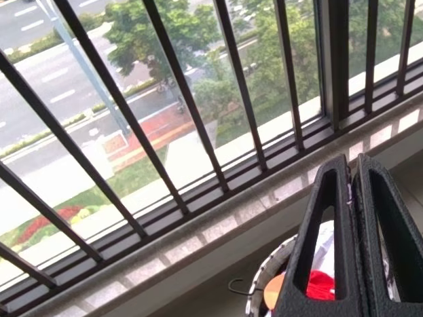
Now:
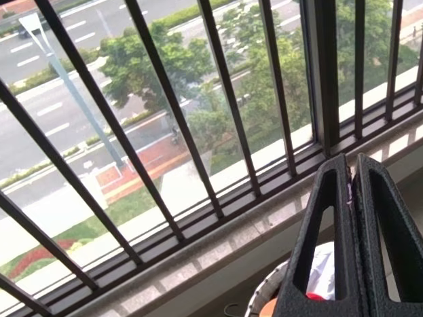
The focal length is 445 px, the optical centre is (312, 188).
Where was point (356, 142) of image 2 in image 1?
[366, 116]
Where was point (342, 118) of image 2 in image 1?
[352, 91]
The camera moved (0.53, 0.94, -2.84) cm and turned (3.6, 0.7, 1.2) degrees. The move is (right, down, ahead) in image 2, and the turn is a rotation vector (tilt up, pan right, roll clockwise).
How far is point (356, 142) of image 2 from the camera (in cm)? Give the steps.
Match in image 1: (366, 116)
Lens distortion: small
With the camera's turn undone = (366, 116) rotated by (-3.6, -0.7, -1.2) degrees = (359, 143)
Disparity in x = 359 - 356 = 3 px, too small to triangulate
Depth by eye: about 142.7 cm
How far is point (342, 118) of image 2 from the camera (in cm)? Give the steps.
Match in image 1: (352, 91)
Lens distortion: small
With the camera's turn undone = (352, 91) rotated by (-3.6, -0.7, -1.2) degrees = (344, 119)
Disparity in x = 344 - 342 = 2 px, too small to triangulate
Depth by eye: about 141.0 cm
